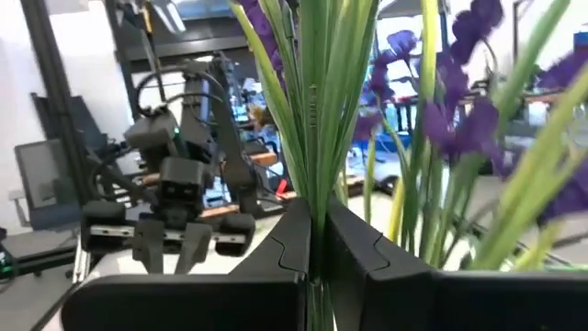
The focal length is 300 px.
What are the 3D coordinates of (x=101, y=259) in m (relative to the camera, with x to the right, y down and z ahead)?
(-0.424, 0.214, 0.655)

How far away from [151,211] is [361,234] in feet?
1.109

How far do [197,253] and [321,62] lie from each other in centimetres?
30.6

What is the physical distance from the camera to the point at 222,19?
403.7cm

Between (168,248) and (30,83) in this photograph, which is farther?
(30,83)

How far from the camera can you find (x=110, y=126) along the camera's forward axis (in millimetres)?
3146

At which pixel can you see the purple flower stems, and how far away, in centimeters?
(316, 138), 9.6 centimeters

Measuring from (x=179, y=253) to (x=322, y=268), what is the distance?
11.16 inches

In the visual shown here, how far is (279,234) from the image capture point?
7.5cm

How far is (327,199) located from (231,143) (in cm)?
62.5

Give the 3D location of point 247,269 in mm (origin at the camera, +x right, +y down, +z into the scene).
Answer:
(-9, 21, 59)

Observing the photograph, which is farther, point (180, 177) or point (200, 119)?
point (200, 119)

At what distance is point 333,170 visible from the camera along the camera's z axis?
0.323ft

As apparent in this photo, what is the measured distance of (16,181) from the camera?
2751 mm

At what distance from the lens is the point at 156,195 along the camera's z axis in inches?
13.62

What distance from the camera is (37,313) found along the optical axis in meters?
0.500

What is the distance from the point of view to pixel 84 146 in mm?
644

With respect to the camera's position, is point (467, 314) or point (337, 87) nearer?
point (467, 314)
